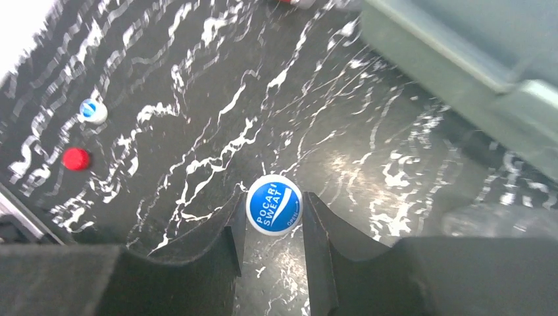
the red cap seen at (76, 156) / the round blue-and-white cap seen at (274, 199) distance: 0.388 m
